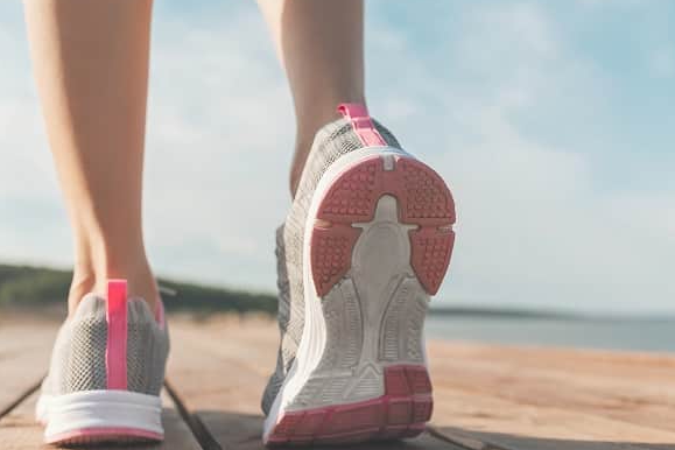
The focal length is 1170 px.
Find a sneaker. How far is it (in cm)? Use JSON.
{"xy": [357, 290], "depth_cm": 71.7}
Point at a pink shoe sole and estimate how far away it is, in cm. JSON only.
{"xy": [338, 265], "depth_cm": 71.0}
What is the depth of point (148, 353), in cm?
79.2
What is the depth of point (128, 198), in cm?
79.3
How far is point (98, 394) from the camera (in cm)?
75.5
